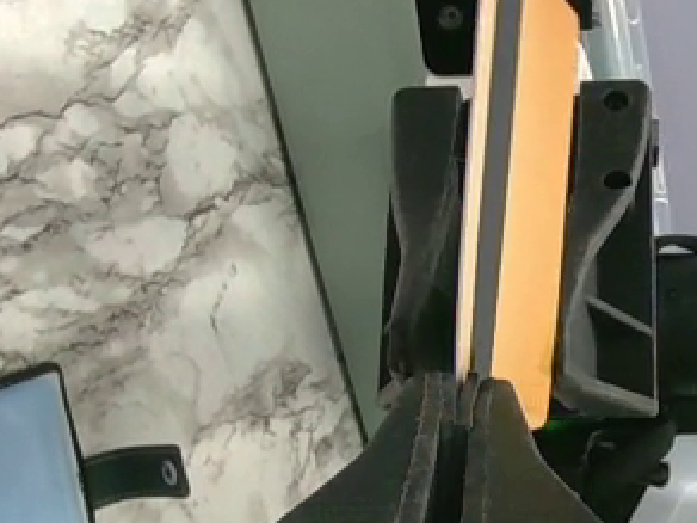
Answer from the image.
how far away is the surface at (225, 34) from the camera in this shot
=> 54.8 centimetres
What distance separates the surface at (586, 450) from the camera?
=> 35.5 centimetres
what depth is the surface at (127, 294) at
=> 43.5 centimetres
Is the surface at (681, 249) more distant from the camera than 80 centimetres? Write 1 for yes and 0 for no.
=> 0
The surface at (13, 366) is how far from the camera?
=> 36.7 centimetres
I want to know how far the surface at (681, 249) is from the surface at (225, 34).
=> 30.1 centimetres
